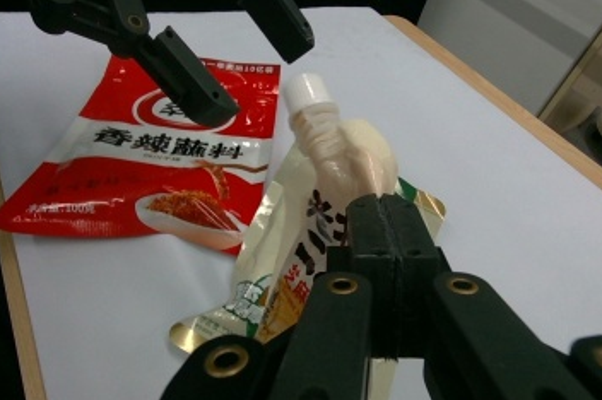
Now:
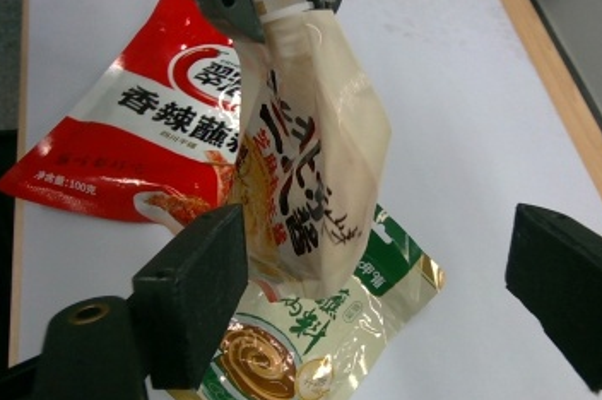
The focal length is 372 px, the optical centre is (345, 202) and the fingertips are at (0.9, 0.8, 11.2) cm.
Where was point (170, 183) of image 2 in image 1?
[167, 185]
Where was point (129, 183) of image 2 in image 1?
[127, 194]
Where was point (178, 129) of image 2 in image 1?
[158, 151]
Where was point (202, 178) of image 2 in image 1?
[197, 178]
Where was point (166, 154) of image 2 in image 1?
[155, 168]
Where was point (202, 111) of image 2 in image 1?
[176, 135]
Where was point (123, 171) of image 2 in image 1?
[119, 185]
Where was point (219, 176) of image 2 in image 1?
[212, 174]
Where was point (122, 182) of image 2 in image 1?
[120, 194]
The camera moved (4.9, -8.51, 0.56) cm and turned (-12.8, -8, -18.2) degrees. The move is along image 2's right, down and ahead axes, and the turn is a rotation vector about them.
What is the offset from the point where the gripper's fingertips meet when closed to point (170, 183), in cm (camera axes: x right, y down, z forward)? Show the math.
Match in image 1: (167, 185)
Lens distortion: small
Corrected for the turn = (167, 185) rotated by (12.8, 8, 18.2) degrees = (246, 56)
Parallax in y = 56 - 183 = -127 px
Pixels from centre = 56 - 202 = -146 px
Depth = (focal length * move down - pixels from centre * move ahead) / parallax = (372 * (-8.51) - (-146) * 0.56) / (-127) = (-3165.72 - (-81.76)) / (-127) = -3083.96 / (-127) = 24.3 cm
Right of the camera = (x - centre x) * depth / focal length = (170 - 345) * 24.3 / 372 = -11.4 cm
Down from the camera = (y - centre y) * depth / focal length = (183 - 202) * 24.3 / 372 = -1.2 cm
From the fingertips = (right, down, depth) - fingertips = (-11.4, -1.2, 24.3) - (0.9, 0.8, 11.2) = (-12.3, -2.0, 13.1) cm
Between the fingers? no
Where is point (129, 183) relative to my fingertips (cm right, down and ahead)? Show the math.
Match in image 1: (127, 194)
Lens distortion: small
Corrected for the turn = (127, 194) rotated by (12.8, 8, 18.2) degrees = (208, 54)
Parallax in y = 54 - 183 = -129 px
Pixels from centre = 54 - 202 = -148 px
Depth = (focal length * move down - pixels from centre * move ahead) / parallax = (372 * (-8.51) - (-148) * 0.56) / (-129) = (-3165.72 - (-82.88)) / (-129) = -3082.84 / (-129) = 23.9 cm
Right of the camera ≈ -14.0 cm
Down from the camera ≈ -1.2 cm
From the fingertips = (right, down, depth) - fingertips = (-14.0, -1.2, 23.9) - (0.9, 0.8, 11.2) = (-14.9, -2.0, 12.7) cm
Between the fingers? no
